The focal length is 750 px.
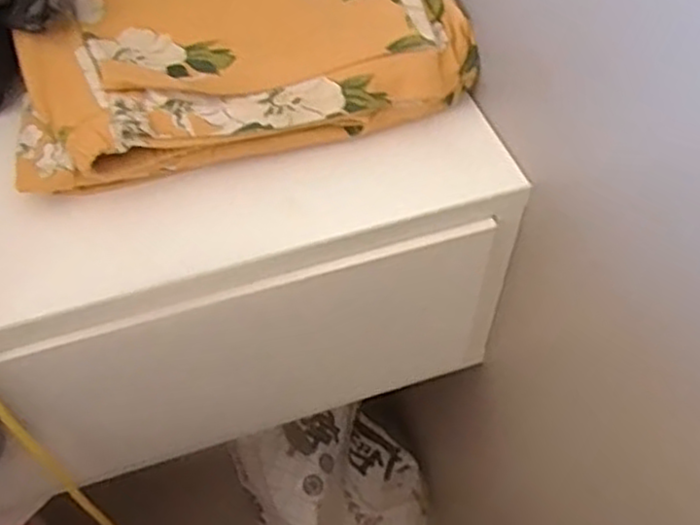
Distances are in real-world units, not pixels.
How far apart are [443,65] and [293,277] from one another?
14.8 cm

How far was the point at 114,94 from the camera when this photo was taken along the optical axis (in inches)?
15.48

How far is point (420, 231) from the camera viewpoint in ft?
1.341

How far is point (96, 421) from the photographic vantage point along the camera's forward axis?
0.446 meters

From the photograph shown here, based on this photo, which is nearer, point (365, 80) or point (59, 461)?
point (365, 80)

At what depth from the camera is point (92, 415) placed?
0.441m

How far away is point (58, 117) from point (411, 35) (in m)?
0.200

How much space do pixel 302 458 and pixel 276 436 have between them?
1.46 inches

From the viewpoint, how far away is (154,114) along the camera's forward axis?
38.8 centimetres

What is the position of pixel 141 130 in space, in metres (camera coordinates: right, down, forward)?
(-0.110, -0.069, 0.381)

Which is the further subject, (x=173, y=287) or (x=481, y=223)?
(x=481, y=223)

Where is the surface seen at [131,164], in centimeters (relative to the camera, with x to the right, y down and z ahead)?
(-11.9, -5.3, 39.6)

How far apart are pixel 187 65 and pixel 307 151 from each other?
84mm

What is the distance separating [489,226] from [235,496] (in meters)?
0.525

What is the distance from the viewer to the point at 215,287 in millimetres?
388

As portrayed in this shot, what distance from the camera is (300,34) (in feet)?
1.381

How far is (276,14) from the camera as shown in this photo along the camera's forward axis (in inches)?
16.93

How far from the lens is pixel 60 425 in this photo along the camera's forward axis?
43.9 centimetres

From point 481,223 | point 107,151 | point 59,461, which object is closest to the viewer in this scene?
point 107,151

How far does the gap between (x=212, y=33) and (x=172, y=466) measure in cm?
52.7

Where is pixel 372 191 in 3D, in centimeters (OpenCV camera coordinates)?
(1.2, -4.1, 42.1)

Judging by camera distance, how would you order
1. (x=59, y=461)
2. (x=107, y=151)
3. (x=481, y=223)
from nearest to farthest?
(x=107, y=151) < (x=481, y=223) < (x=59, y=461)
